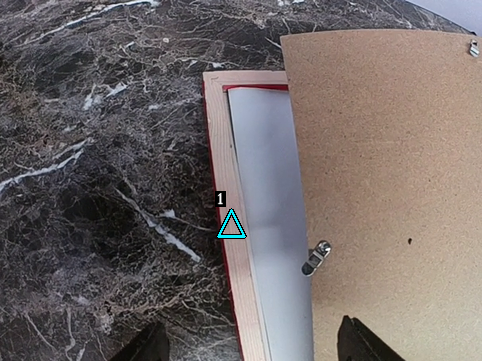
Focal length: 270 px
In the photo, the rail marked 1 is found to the left of the gripper.
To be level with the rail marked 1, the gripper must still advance 11 cm.
